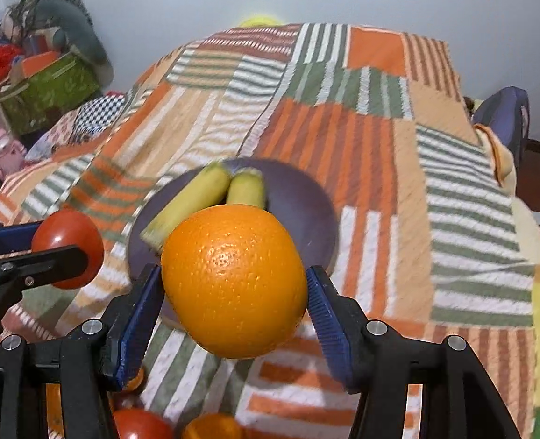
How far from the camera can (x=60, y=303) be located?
0.22 meters

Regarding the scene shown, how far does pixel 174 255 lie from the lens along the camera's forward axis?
104 mm

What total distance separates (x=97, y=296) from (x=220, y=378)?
5.61 inches

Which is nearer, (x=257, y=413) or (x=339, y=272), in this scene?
(x=257, y=413)

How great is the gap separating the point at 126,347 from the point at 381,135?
370mm

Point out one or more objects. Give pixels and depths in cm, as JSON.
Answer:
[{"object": "tomato", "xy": [68, 243], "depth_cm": 13.4}]

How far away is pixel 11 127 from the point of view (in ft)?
3.58

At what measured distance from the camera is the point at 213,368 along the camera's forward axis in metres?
0.19

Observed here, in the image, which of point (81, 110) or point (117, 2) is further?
point (117, 2)

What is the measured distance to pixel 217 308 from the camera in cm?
9.2

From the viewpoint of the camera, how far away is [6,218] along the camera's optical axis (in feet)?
0.94

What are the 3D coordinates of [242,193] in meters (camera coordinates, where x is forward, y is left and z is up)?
(0.261, 0.025, 0.024)

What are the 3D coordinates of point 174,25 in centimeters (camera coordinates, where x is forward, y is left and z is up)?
(110.0, 43.2, 93.0)

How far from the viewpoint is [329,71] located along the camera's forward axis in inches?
16.99

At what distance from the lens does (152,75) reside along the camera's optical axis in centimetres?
52.3

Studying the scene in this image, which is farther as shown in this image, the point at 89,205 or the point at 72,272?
the point at 89,205

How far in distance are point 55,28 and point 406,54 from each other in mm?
1569

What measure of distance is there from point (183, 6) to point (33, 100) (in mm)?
877
